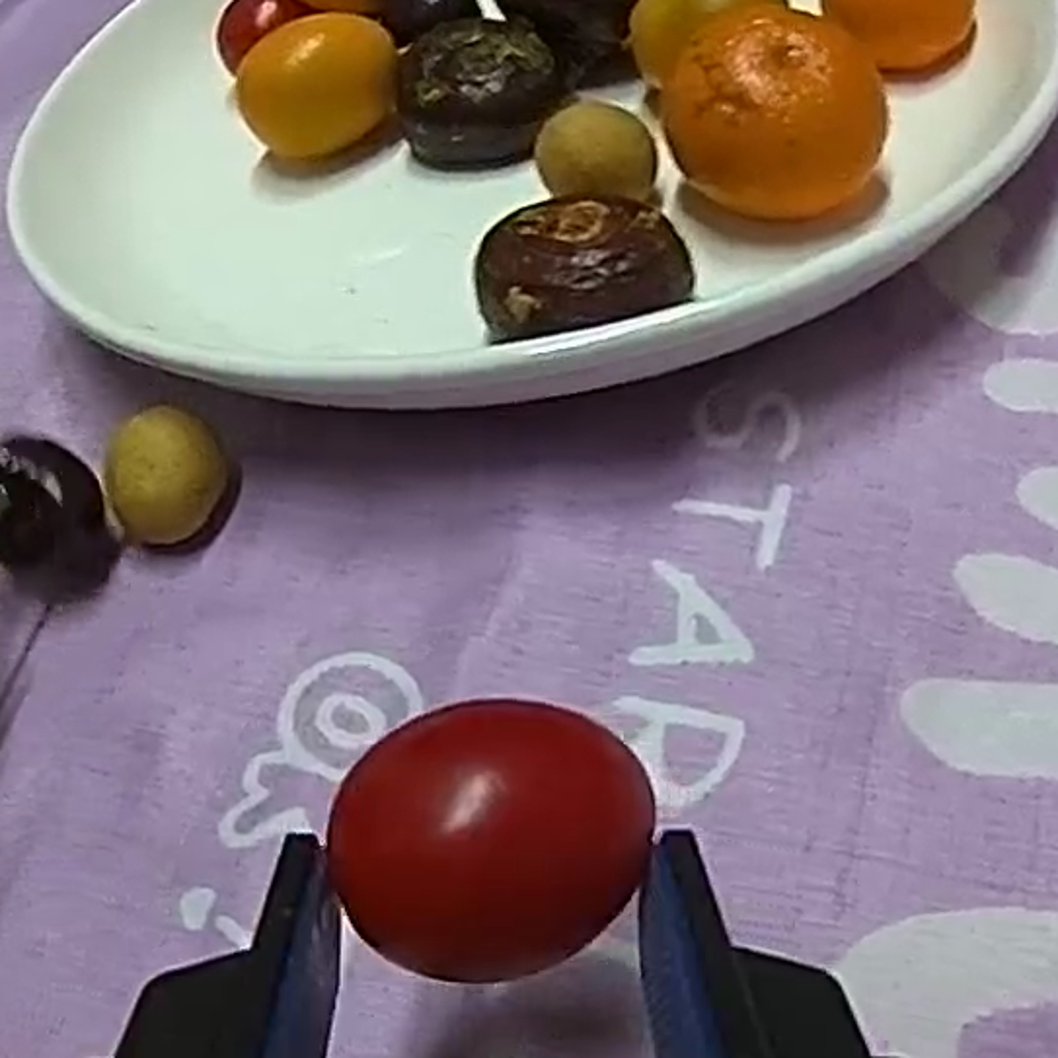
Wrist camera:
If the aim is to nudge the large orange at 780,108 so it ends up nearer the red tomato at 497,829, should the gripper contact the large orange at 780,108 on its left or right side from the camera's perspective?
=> right
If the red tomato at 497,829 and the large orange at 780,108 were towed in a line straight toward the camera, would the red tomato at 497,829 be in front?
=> yes
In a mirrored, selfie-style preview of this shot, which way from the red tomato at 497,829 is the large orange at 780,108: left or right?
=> left
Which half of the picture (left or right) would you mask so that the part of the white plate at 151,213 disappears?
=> left
